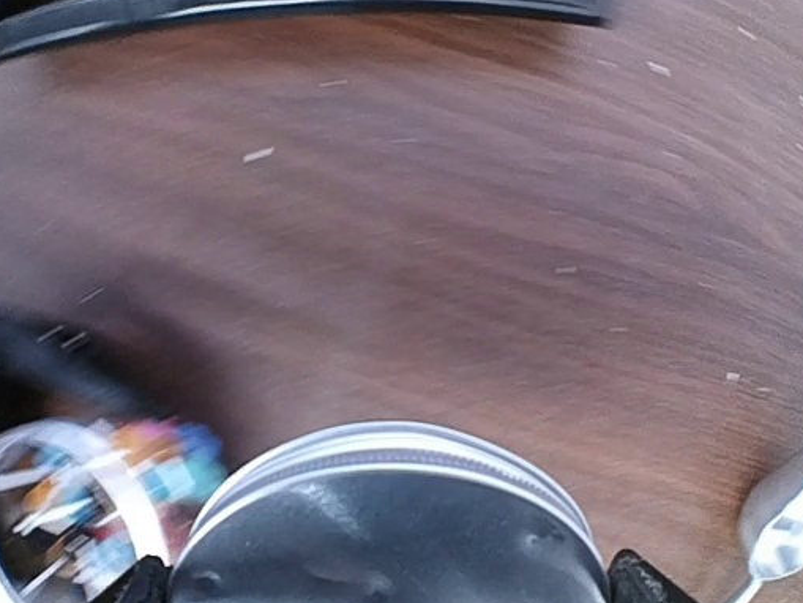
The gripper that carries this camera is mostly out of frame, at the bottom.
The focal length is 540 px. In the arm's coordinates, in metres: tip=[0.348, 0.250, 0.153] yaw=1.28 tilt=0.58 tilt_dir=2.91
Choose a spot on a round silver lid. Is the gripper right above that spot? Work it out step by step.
Round silver lid: pixel (374, 553)
Spot straight below the gripper: (388, 590)
Gap right in the image ≈ -0.001 m
Gap up in the image ≈ 0.013 m
Image right, in the arm's axes = (cos(yaw), sin(yaw)) = (cos(1.28), sin(1.28)) = (0.287, 0.958)
Image up, in the arm's axes = (-sin(yaw), cos(yaw)) = (-0.958, 0.287)
Move = gap right × image right + gap up × image up = -0.001 × (0.287, 0.958) + 0.013 × (-0.958, 0.287) = (-0.013, 0.003) m
Goal = tip + move = (0.348, 0.250) + (-0.013, 0.003) = (0.335, 0.253) m
Distance to move = √((-0.013)² + 0.003²) = 0.013 m
Lined up (within 0.02 m)? 0.013 < 0.02, so yes
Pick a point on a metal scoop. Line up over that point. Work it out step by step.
Metal scoop: pixel (802, 509)
Spot straight below the gripper: (388, 590)
Gap right in the image ≈ 0.185 m
Gap up in the image ≈ -0.026 m (as if seen from straight overhead; perspective puts the point's pixel above the landing spot)
Image right, in the arm's axes = (cos(yaw), sin(yaw)) = (cos(1.28), sin(1.28)) = (0.287, 0.958)
Image up, in the arm's axes = (-sin(yaw), cos(yaw)) = (-0.958, 0.287)
Move = gap right × image right + gap up × image up = 0.185 × (0.287, 0.958) + (-0.026) × (-0.958, 0.287) = (0.078, 0.170) m
Goal = tip + move = (0.348, 0.250) + (0.078, 0.170) = (0.426, 0.420) m
Distance to move = √(0.078² + 0.170²) = 0.187 m
Already lined up (within 0.02 m)? 0.187 ≥ 0.02, so no
